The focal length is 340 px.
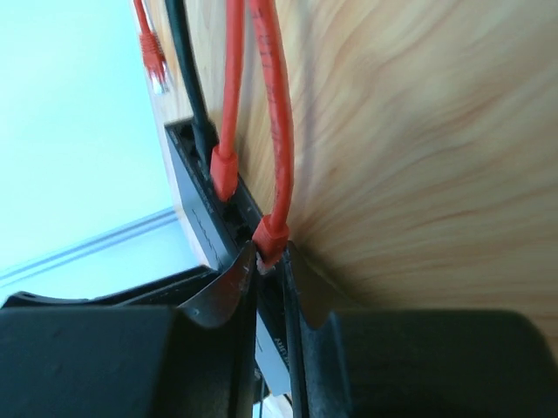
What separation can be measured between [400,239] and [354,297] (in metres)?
0.042

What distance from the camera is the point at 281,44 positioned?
0.087 metres

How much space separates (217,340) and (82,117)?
0.459 metres

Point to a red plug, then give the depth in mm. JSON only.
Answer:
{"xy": [272, 235], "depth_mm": 130}

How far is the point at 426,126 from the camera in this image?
63 mm

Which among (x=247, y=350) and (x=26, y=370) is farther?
(x=247, y=350)

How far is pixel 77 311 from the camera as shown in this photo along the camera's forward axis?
35 mm

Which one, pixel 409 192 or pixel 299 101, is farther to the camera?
pixel 299 101

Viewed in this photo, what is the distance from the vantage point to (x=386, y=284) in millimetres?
95

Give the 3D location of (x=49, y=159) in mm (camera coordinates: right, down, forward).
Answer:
(-307, -65, 454)

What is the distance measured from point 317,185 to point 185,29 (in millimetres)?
71

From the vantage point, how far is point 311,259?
14.0 centimetres

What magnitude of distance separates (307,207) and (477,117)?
75mm

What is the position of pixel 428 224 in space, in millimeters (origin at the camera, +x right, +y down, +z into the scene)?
(33, 4, 72)

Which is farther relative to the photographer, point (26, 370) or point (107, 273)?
point (107, 273)

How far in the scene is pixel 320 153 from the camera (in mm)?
101

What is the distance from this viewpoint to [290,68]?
9.8 centimetres

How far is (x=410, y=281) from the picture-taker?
85mm
